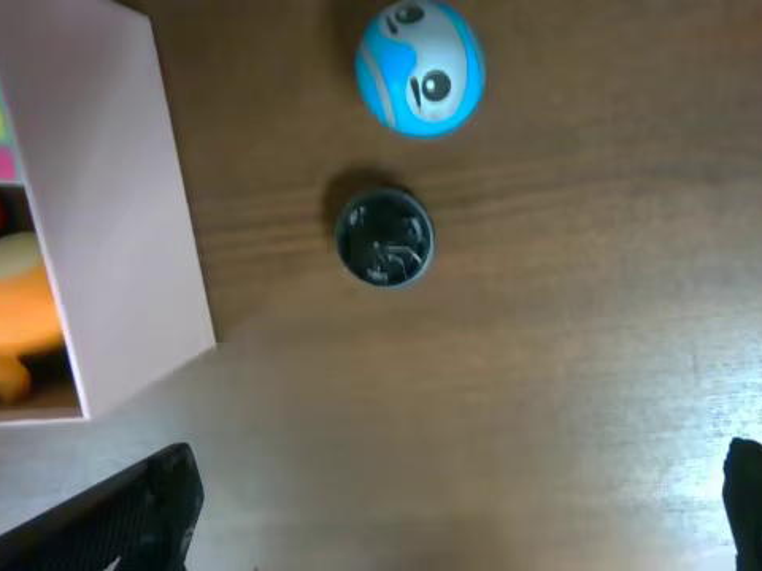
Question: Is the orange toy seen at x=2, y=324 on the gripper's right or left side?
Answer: left

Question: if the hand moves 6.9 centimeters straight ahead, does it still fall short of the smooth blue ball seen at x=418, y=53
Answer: yes

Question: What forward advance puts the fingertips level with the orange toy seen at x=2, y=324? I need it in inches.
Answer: 5.5 inches

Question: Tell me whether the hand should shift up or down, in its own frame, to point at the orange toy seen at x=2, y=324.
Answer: down

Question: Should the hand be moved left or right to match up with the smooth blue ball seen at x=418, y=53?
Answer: left

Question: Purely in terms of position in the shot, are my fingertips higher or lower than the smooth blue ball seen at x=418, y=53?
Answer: lower

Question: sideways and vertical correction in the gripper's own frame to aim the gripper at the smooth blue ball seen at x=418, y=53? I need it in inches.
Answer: 0.5 inches to the left; 2.7 inches up

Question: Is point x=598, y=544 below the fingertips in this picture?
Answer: yes

